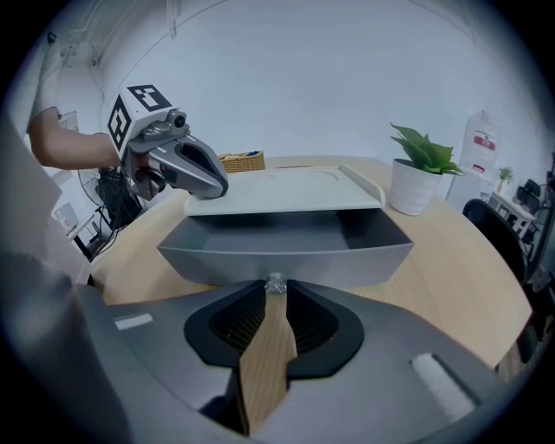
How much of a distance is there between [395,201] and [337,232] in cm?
17.9

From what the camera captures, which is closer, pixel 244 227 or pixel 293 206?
pixel 293 206

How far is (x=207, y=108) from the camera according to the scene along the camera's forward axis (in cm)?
70.2

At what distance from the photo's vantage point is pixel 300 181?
18.6cm

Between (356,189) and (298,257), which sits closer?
(298,257)

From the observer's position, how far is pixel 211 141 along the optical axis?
849 mm

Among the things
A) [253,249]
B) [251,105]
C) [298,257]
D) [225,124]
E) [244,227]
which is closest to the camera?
[298,257]

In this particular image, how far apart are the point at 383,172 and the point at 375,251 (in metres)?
0.55

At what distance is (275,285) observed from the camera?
0.341 feet

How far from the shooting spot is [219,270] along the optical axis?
114mm

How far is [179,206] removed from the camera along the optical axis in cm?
34.9

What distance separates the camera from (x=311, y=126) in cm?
70.1

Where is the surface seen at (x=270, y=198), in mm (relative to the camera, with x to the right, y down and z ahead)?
(-8, -25, 153)

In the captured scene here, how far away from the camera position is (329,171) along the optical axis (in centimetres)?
21.9

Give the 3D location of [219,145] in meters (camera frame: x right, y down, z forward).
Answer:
(-0.435, -0.552, 0.858)

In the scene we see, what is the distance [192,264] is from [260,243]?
3.52 inches

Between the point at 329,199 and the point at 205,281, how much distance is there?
165 mm
